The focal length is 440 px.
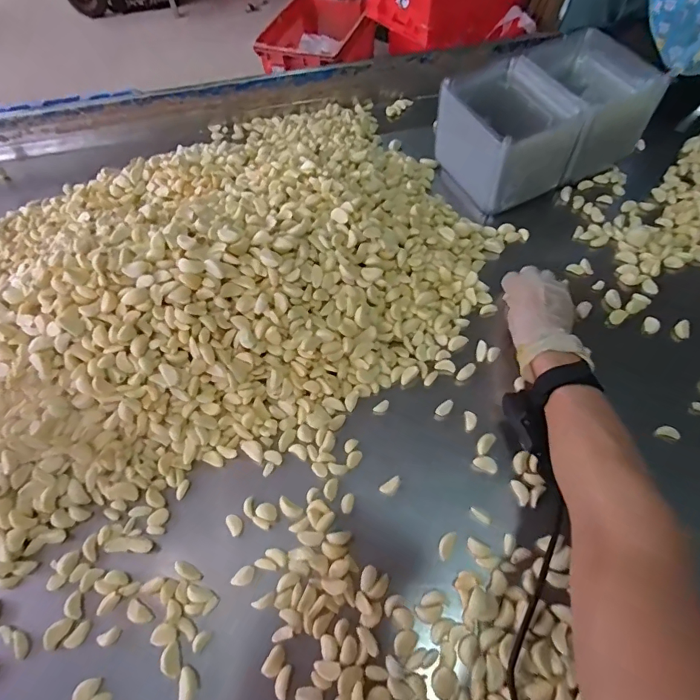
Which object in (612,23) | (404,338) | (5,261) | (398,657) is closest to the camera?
(398,657)

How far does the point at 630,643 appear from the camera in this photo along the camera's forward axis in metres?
0.236

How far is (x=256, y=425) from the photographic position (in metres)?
0.523

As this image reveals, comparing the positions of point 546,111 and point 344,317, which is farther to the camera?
point 546,111

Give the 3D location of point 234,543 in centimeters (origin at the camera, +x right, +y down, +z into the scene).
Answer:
(-12.1, 20.2, 46.4)

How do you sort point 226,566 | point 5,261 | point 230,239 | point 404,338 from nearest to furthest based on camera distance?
point 226,566, point 230,239, point 404,338, point 5,261

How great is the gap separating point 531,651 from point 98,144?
1033 millimetres

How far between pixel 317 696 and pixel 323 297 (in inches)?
15.83

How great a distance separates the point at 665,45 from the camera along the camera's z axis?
72.0 cm

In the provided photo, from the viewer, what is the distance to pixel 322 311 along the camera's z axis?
0.546m

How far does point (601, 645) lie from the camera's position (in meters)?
0.241

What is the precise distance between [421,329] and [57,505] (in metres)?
0.463

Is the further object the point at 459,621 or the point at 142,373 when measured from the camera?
the point at 142,373

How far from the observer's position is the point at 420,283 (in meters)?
0.592

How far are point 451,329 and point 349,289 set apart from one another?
14.5cm

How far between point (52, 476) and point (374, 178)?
551 mm

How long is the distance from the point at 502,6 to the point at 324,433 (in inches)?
97.37

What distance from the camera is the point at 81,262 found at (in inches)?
19.59

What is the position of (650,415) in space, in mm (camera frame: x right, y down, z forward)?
(353, 77, 521)

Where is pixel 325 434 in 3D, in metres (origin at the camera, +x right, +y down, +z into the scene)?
(-0.029, 0.099, 0.517)

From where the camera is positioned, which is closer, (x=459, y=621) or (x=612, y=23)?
(x=459, y=621)

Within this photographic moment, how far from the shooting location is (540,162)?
2.077 feet

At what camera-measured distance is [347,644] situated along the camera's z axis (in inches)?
16.10
